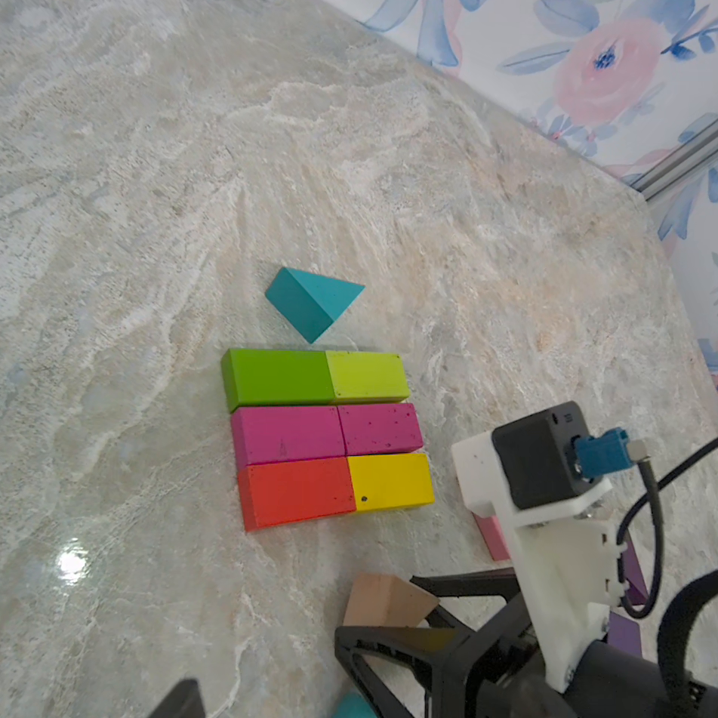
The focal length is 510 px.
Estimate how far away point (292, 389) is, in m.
0.282
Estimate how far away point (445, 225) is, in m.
0.446
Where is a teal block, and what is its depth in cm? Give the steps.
Position in the image: (311, 300)
Opposite edges: (285, 267), (338, 317)
Size in the image = sqrt((338 - 285)^2 + (317 - 267)^2) = 73 px
Physical size: about 4.0 cm
Depth = focal length * physical size / size in the image = 510 * 4.0 / 73 = 27.9 cm
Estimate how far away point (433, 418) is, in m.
0.360
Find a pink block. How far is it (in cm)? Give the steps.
Position in the image: (276, 432)
Opposite edges: (233, 439), (339, 425)
Size in the image = sqrt((339 - 233)^2 + (439 - 425)^2) = 107 px
Physical size: about 6.1 cm
Depth = focal length * physical size / size in the image = 510 * 6.1 / 107 = 29.1 cm
